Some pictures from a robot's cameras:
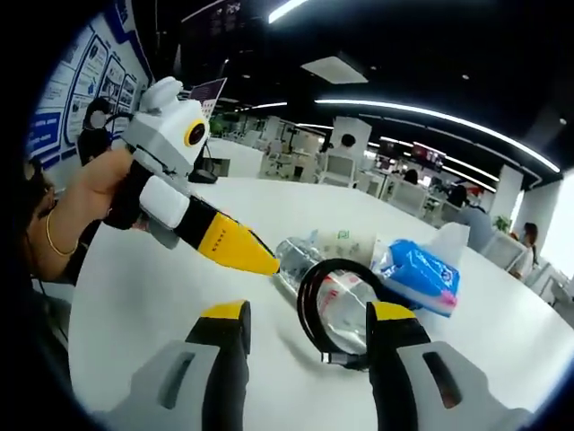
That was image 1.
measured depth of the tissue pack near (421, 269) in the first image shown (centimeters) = 20.2
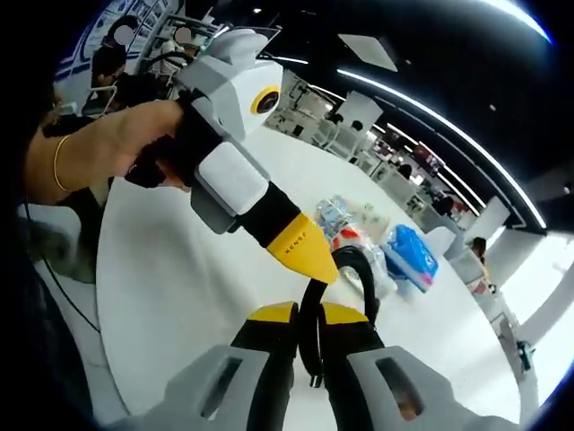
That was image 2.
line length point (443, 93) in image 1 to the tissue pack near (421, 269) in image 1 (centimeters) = 390.0
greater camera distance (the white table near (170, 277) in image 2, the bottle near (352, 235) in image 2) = bottle
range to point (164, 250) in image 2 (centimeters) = 14.0
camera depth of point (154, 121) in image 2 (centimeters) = 7.7
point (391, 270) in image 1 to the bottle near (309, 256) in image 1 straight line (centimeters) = 11.2
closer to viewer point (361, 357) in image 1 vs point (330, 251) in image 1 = point (361, 357) in image 1
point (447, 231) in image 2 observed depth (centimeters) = 29.2
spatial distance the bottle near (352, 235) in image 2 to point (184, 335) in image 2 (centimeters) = 23.3
